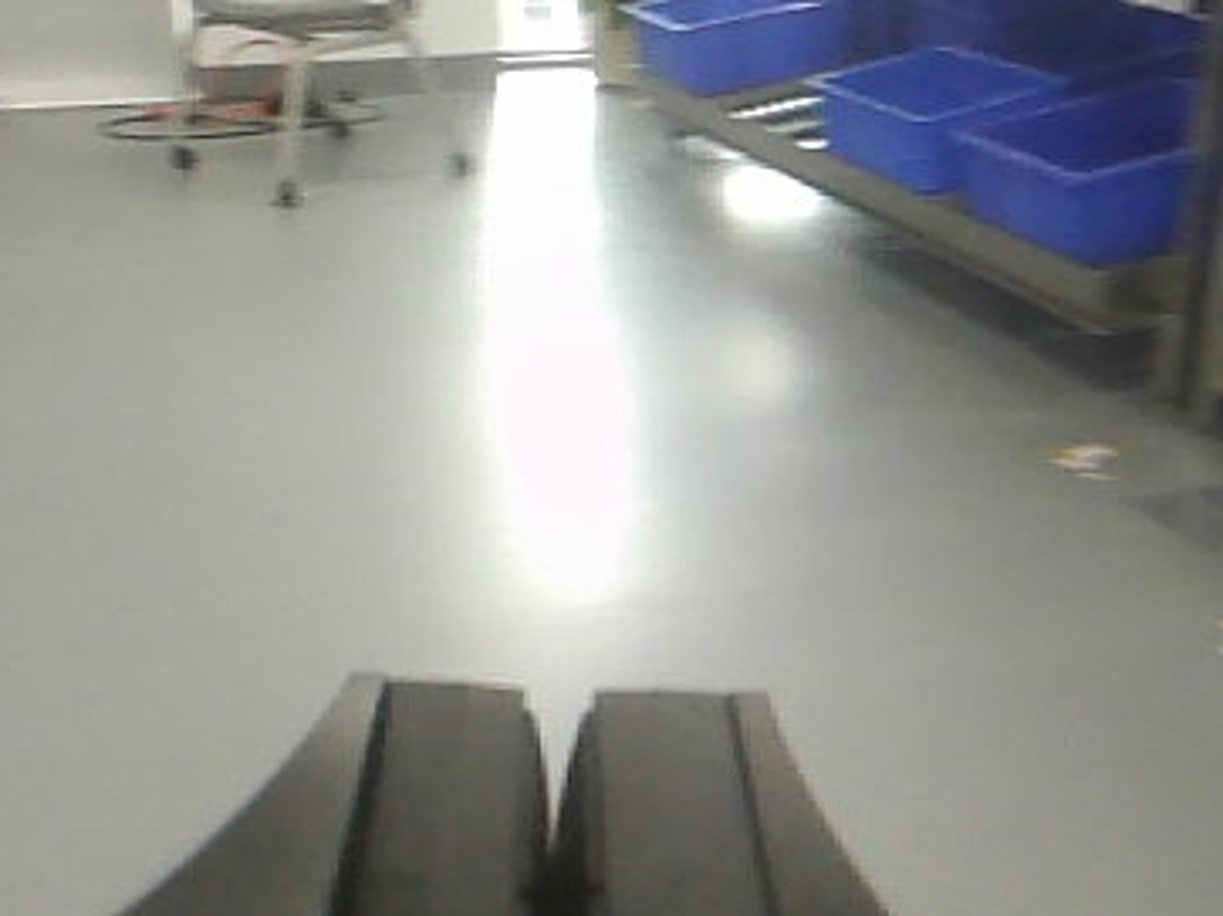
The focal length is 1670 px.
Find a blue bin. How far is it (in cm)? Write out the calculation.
Pixel: (893, 113)
Edges: (830, 137), (1027, 107)
Size in pixels = sqrt((1027 - 830)^2 + (137 - 107)^2) = 199 px
Physical size ≈ 36.9 cm
Depth = focal length * physical size / size in pixels = 1670 * 36.9 / 199 = 309.7 cm
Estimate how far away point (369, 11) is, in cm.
365.8
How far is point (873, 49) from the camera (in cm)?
373.0
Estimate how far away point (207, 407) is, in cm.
255.0
